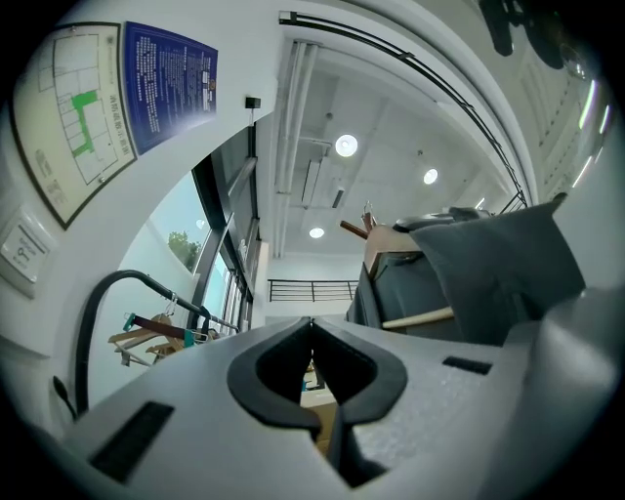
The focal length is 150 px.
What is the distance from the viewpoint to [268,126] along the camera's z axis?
2.074m

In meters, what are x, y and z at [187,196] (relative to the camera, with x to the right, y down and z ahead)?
(-0.914, -0.377, 0.872)

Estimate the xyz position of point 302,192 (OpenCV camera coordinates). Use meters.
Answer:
(-0.263, -1.529, 3.961)

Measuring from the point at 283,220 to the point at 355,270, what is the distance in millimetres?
3394

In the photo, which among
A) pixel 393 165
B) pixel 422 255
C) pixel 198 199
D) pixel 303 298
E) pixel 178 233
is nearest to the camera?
pixel 422 255

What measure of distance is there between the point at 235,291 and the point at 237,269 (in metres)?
0.335

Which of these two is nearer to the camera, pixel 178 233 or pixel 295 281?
pixel 178 233

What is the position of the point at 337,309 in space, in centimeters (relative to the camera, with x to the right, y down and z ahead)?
(83.1, 199.5, 453.1)

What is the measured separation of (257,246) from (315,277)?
219.3cm

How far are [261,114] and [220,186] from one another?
83.5 cm

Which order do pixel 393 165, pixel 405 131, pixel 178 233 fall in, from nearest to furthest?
pixel 178 233
pixel 405 131
pixel 393 165

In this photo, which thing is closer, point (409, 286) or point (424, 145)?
point (409, 286)

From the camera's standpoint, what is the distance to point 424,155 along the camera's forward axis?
10.466 feet

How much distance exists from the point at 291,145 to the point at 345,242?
3858 mm

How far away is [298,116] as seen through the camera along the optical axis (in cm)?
215.7

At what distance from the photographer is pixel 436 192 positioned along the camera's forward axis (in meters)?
4.034

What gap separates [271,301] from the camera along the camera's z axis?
4.189 m

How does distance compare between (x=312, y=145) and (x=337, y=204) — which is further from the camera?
(x=337, y=204)

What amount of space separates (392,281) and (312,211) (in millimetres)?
4424

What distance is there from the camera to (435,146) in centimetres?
296.4

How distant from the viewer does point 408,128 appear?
2.715 m

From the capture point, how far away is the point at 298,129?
2344 mm

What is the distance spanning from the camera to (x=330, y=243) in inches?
217.45
